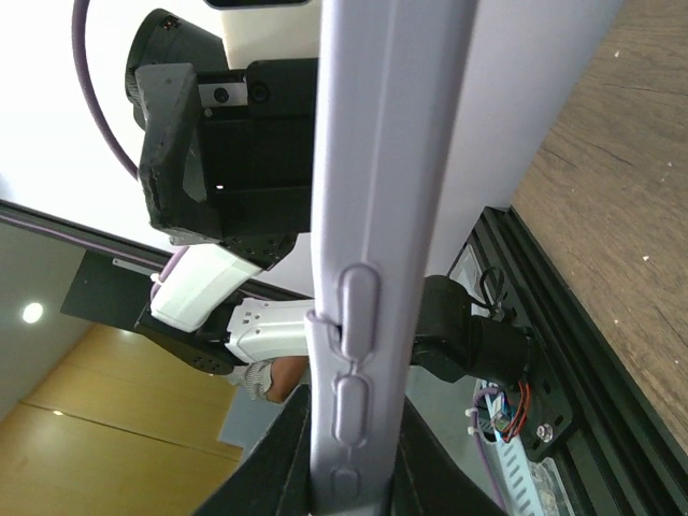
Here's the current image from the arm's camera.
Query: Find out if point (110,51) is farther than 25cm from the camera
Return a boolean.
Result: True
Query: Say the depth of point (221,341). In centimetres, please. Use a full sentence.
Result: The distance from the camera to point (221,341) is 47.1cm.
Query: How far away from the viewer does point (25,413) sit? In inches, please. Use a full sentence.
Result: In camera coordinates, point (25,413) has a depth of 129.1in.
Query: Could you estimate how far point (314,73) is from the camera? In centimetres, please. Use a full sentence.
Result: The distance from the camera to point (314,73) is 16.2cm.
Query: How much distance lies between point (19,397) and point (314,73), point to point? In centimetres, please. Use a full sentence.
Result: The estimated distance from point (314,73) to point (19,397) is 424.7cm.
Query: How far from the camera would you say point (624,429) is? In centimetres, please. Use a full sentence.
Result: From where the picture was taken, point (624,429) is about 30.1cm away.
